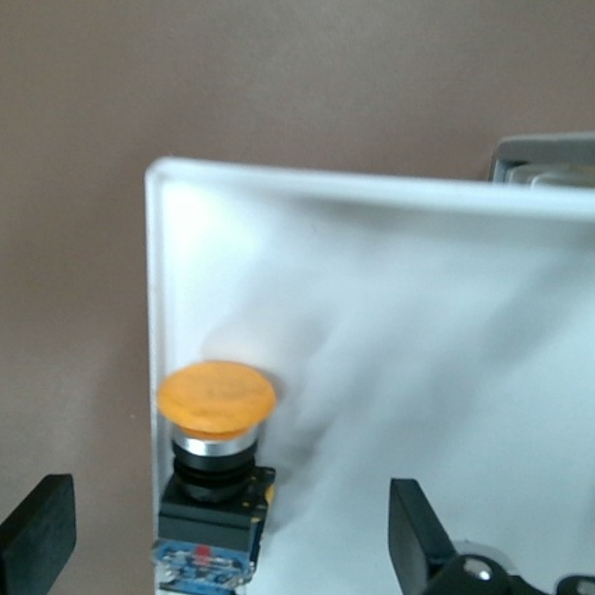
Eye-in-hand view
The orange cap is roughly 3.8 centimeters across.
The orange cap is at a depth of 17.4 centimeters.
